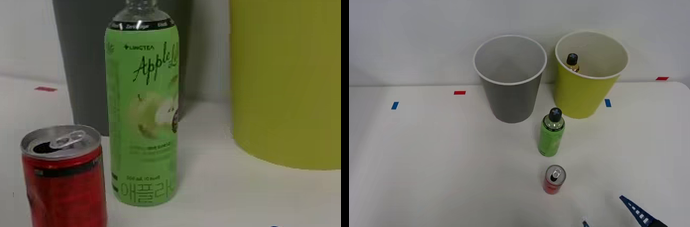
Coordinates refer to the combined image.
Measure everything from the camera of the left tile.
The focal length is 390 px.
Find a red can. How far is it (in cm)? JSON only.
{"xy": [65, 205], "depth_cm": 24.3}
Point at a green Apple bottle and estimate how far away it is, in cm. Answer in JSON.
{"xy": [142, 100], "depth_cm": 32.0}
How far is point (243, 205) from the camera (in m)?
0.362
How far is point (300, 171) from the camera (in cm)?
41.8
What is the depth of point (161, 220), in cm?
34.5
